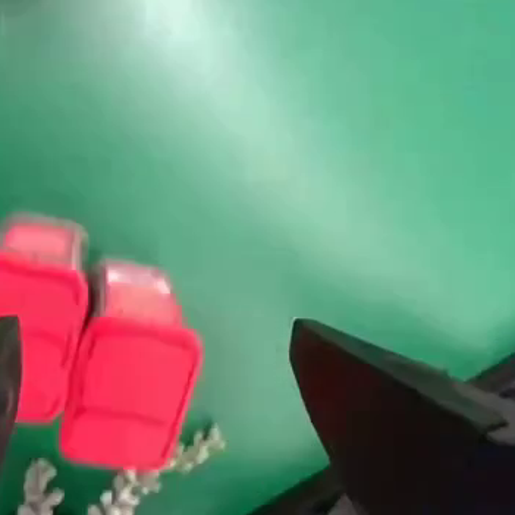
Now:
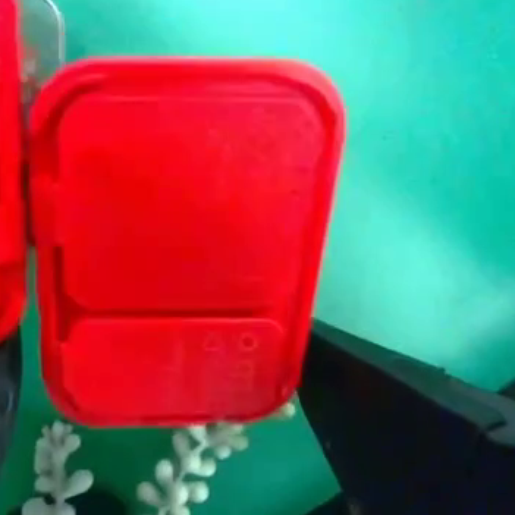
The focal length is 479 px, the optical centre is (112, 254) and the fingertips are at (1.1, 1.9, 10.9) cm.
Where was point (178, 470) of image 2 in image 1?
[115, 498]
